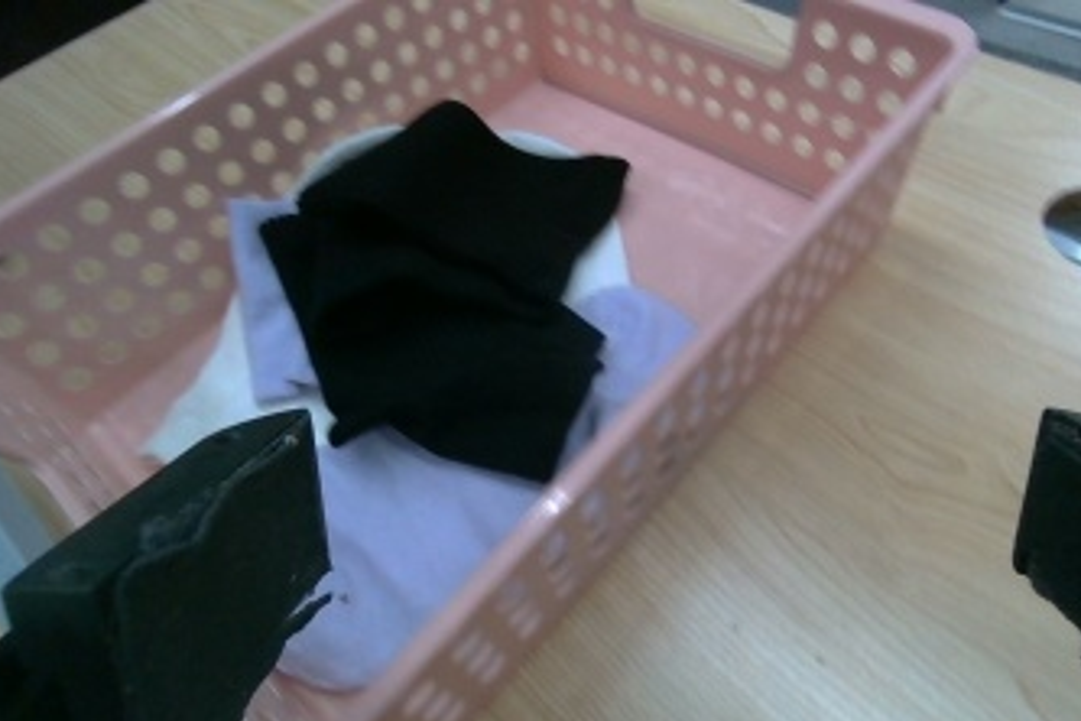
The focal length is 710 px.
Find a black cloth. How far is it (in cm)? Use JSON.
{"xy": [436, 235], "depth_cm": 24.7}
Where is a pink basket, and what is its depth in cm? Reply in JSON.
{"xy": [73, 293], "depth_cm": 24.2}
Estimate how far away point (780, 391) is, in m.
0.25
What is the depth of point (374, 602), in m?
0.22
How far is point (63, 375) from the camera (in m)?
0.25
